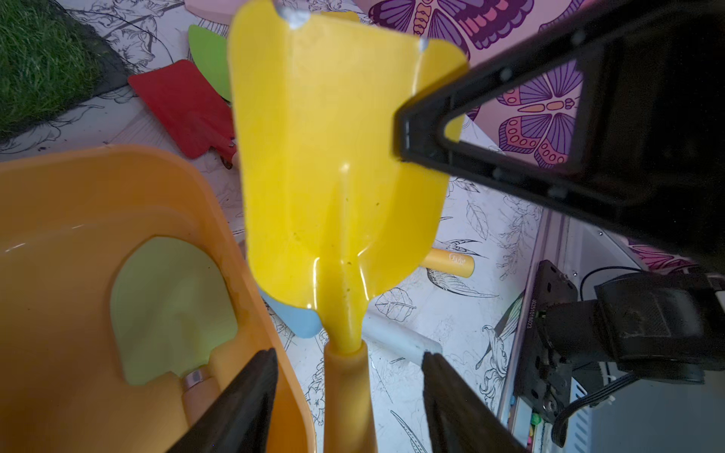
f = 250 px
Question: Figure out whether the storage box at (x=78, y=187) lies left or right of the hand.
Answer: left

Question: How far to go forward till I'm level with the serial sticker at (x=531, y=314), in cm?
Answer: about 18.7 centimetres

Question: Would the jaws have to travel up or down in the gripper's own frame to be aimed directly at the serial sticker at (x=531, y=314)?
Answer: down

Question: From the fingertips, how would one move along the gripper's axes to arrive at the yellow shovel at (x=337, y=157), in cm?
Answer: 0.5 centimetres to the left, then 6.6 centimetres up, then 3.1 centimetres forward

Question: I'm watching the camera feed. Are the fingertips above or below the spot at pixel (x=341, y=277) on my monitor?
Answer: below

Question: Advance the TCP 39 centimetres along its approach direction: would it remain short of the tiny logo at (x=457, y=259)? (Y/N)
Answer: N

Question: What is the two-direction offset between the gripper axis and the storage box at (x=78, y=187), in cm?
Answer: 18.1 centimetres to the left, then 3.1 centimetres up

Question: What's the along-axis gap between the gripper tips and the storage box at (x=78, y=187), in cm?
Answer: about 9.8 centimetres

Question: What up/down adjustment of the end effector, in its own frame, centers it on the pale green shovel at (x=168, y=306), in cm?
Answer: 5.0 centimetres down

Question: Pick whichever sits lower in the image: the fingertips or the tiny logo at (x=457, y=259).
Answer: the fingertips

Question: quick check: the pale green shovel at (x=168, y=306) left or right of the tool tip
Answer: left

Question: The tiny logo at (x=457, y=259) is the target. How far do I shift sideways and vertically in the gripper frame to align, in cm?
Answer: 12.0 centimetres to the right, then 7.6 centimetres down

